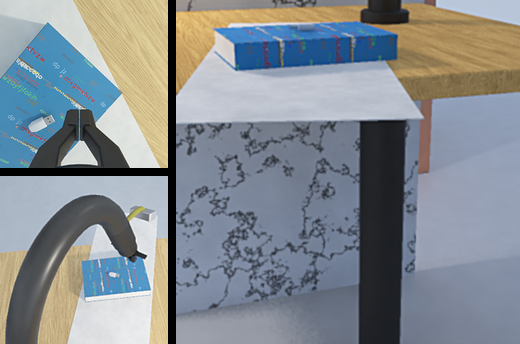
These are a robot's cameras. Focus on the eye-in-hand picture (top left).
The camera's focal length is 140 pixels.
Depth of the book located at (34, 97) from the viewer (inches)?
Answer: 7 in
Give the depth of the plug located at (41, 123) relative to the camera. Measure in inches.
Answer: 7 in
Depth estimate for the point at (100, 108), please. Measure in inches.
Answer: 8 in
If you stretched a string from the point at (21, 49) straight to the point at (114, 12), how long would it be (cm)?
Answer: 15 cm
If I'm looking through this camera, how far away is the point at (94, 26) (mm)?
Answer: 213 mm
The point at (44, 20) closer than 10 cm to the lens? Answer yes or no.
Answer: No
